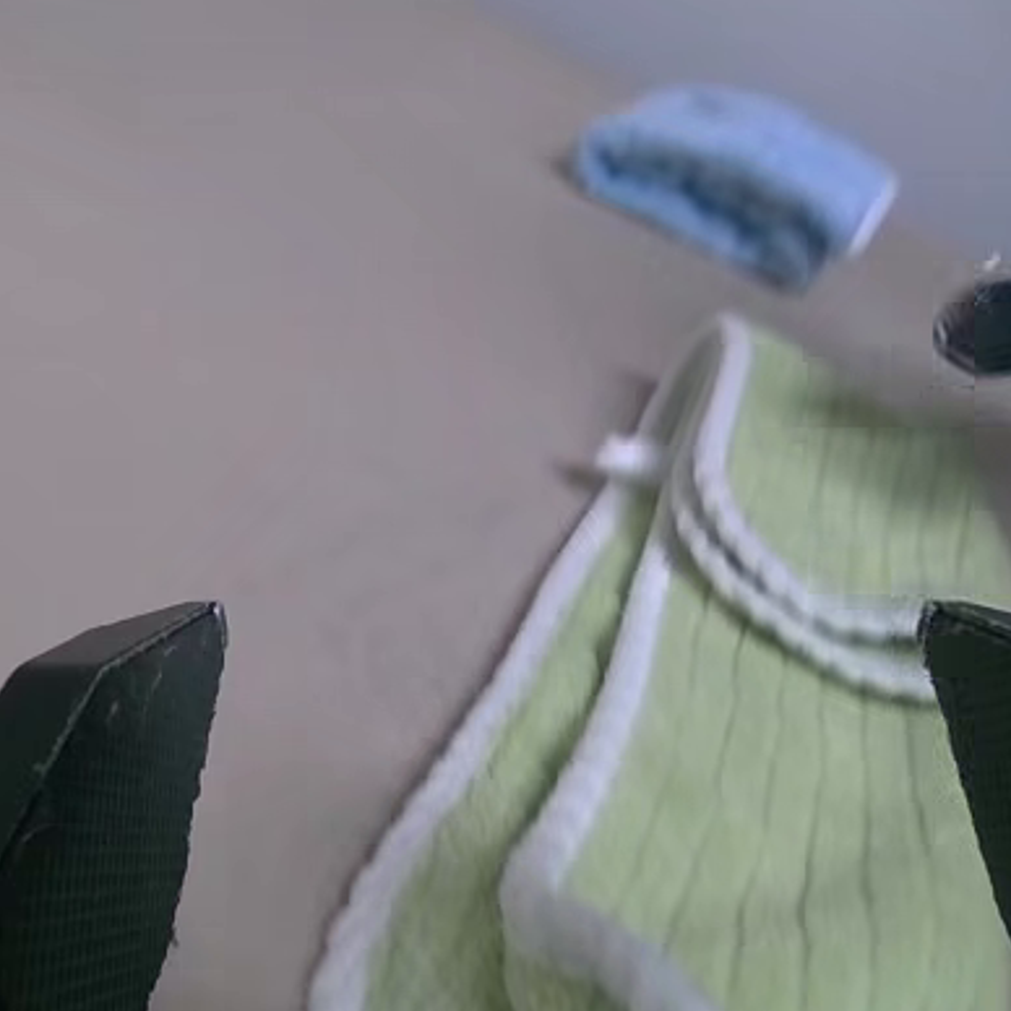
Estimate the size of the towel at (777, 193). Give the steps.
Actual size ≈ 14.6 cm
Opposite edges: (615, 115), (868, 238)
Size in pixels = √((868 − 615)² + (238 − 115)²) = 281 px
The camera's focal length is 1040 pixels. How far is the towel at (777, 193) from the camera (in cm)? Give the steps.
Distance from the camera = focal length × actual size / size in pixels = 1040 × 14.6 / 281 = 54.0 cm
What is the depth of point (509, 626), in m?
0.252
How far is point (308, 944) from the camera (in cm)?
17.2
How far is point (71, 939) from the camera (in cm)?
6.7
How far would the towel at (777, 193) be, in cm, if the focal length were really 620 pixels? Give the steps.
Distance from the camera = focal length × actual size / size in pixels = 620 × 14.6 / 281 = 32.2 cm
